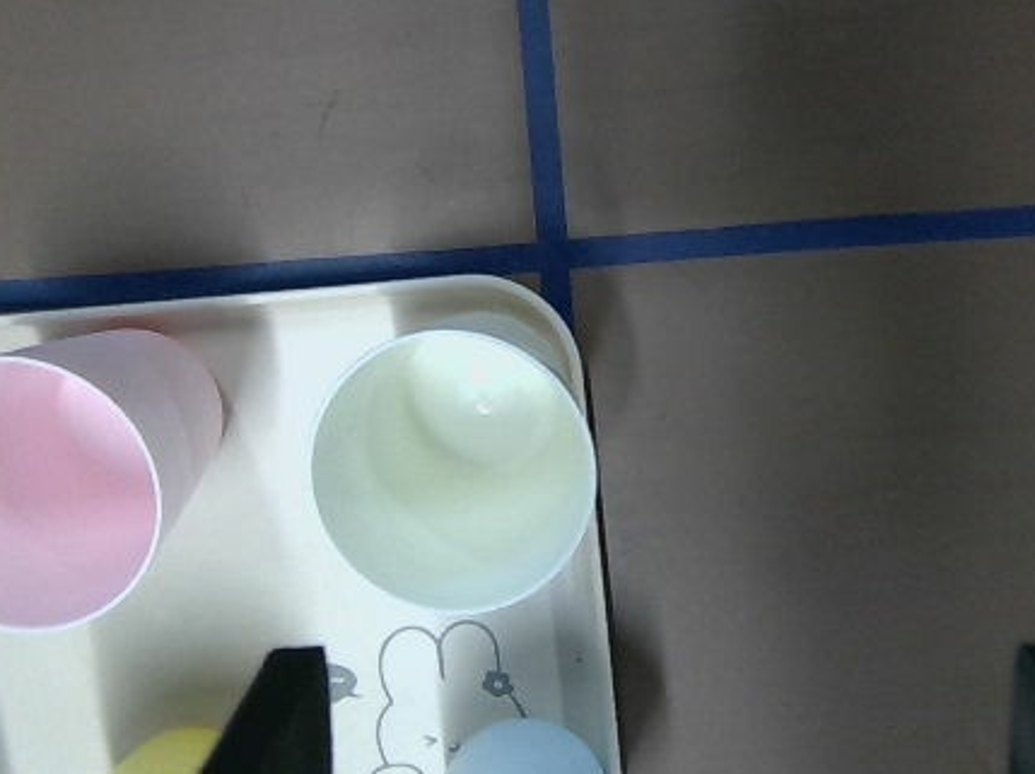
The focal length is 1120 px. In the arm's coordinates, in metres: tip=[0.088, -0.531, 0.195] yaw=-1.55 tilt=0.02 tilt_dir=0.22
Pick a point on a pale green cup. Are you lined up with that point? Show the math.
Pale green cup: pixel (454, 468)
Where the gripper would land: (639, 376)
Offset right in the image ≈ -0.063 m
Offset up in the image ≈ -0.030 m
Image right, in the arm's axes = (cos(yaw), sin(yaw)) = (cos(-1.55), sin(-1.55)) = (0.021, -1.000)
Image up, in the arm's axes = (-sin(yaw), cos(yaw)) = (1.000, 0.021)
Move = offset right × image right + offset up × image up = -0.063 × (0.021, -1.000) + (-0.030) × (1.000, 0.021) = (-0.031, 0.062) m
Goal = tip + move = (0.088, -0.531) + (-0.031, 0.062) = (0.057, -0.469) m
Distance to move = √((-0.031)² + 0.062²) = 0.069 m
Lined up (within 0.02 m)? 0.069 ≥ 0.02, so no
